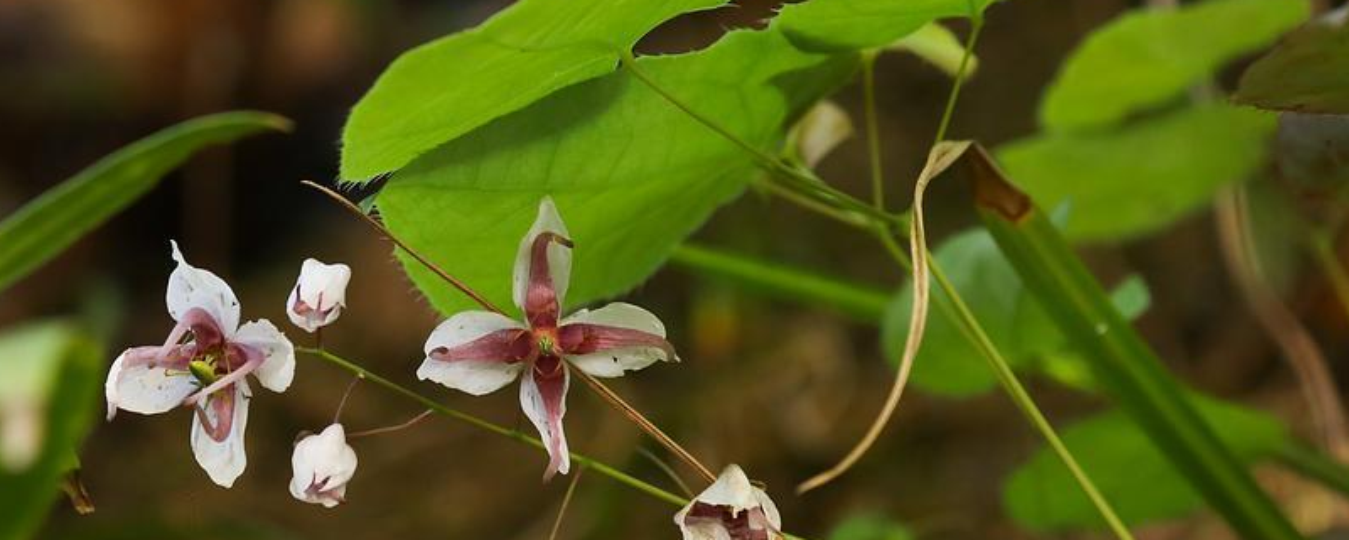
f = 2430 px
From the viewpoint of this photo, the dry brown grass blade at pixel [918, 313] is 20 cm away.
The z-distance from the camera to the slender twig at pixel [405, 247] is 20 cm.
Looking through the camera, the green leaf at pixel [604, 167] is about 21 cm away.
The green plant stem at pixel [491, 426] is at a depth of 21 cm.
A straight line from the green plant stem at pixel [491, 426] to the dry brown grass blade at pixel [918, 313] would be 4 cm long.
The drooping flower at pixel [542, 340] is at a depth of 20 cm.
Of the small green leaflet at pixel [997, 321] and the point at [1204, 152], the one with the larger depth is the point at [1204, 152].
The point at [478, 189] lies at roughly 21 cm from the camera.
